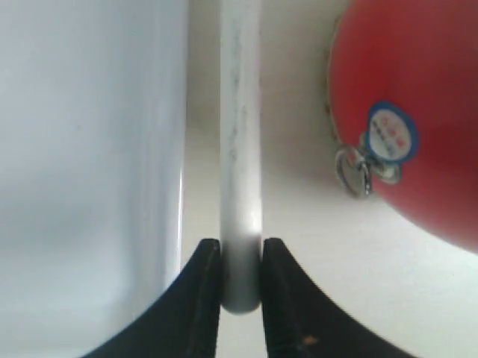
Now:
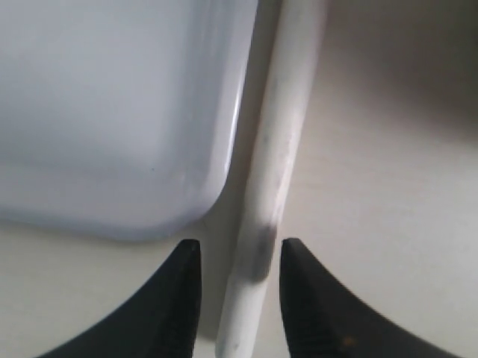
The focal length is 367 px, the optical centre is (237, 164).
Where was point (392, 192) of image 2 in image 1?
[311, 252]
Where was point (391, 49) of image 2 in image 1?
[281, 157]
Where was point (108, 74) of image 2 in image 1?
[77, 226]
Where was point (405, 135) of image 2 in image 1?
[308, 210]
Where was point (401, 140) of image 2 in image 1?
[306, 215]
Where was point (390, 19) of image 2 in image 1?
[275, 139]
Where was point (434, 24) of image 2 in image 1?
[303, 135]
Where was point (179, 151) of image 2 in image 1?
[146, 269]
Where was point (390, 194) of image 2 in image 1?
[310, 254]
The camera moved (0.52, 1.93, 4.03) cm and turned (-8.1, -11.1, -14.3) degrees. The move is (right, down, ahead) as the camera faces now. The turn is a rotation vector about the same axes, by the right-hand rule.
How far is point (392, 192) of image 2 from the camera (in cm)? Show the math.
Same point in image 1: (311, 252)
Lens distortion: small
Corrected for the turn = (311, 252) rotated by (8.1, 11.1, 14.3) degrees = (366, 227)
Parallax in y = 227 - 192 = 35 px
Pixels from centre = 227 - 164 = 63 px
Depth = (focal length × move down - pixels from centre × move ahead) / parallax = (367 × 1.93 - 63 × 4.03) / 35 = (708.31 - 253.89) / 35 = 454.42 / 35 = 13.0 cm
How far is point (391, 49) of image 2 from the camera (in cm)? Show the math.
Same point in image 1: (281, 157)
Lens distortion: small
Corrected for the turn = (281, 157) rotated by (8.1, 11.1, 14.3) degrees = (363, 125)
Parallax in y = 125 - 49 = 76 px
Pixels from centre = 125 - 164 = -39 px
Depth = (focal length × move down - pixels from centre × move ahead) / parallax = (367 × 1.93 - (-39) × 4.03) / 76 = (708.31 - (-157.17)) / 76 = 865.48 / 76 = 11.4 cm
